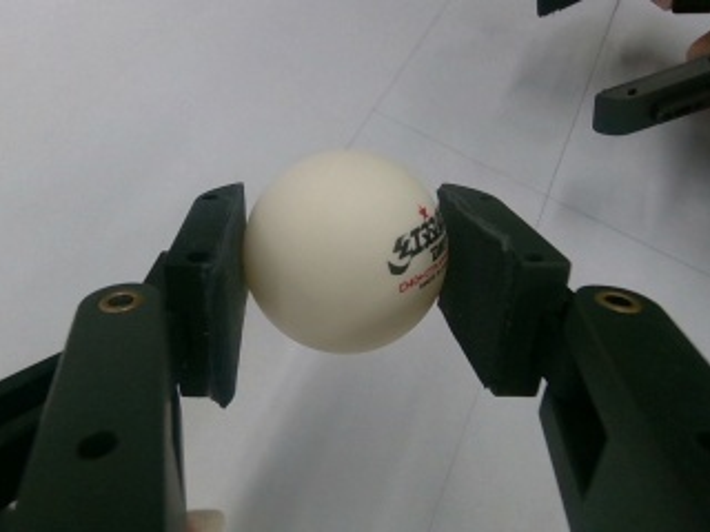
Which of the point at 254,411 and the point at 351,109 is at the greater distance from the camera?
point at 351,109
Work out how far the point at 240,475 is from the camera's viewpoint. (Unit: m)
0.148
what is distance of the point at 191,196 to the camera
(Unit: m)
0.194
